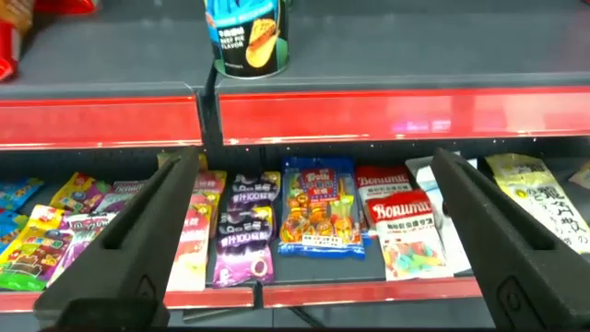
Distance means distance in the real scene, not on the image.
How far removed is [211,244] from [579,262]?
1.852 ft

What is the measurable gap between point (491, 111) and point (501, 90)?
1.6cm

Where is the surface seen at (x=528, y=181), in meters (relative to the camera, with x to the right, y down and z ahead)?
(0.515, 0.019, 0.651)

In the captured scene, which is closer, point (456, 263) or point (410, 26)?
point (410, 26)

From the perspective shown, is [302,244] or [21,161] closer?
[302,244]

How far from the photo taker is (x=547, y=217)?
23.38 inches

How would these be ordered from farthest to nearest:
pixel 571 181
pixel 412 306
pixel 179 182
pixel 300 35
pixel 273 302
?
pixel 412 306, pixel 571 181, pixel 273 302, pixel 300 35, pixel 179 182

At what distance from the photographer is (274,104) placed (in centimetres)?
23.6

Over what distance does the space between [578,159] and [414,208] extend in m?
0.493

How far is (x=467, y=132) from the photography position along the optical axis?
0.246m

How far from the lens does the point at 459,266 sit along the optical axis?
0.551m

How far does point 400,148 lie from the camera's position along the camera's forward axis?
2.289ft

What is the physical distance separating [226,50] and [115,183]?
0.599 metres

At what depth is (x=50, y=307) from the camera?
63 mm

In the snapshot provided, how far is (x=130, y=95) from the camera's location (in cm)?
23.7

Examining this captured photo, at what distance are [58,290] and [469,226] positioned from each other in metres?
0.117

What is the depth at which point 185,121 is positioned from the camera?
0.242m

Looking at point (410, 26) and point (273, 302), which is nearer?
point (410, 26)

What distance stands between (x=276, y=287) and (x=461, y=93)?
0.429m

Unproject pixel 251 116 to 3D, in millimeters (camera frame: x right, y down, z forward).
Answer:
(-32, -43, 238)

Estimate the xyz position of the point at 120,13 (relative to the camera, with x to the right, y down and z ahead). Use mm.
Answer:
(-194, -181, 343)

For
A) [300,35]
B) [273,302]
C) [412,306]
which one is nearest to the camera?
[300,35]

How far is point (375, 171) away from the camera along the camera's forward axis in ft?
2.277
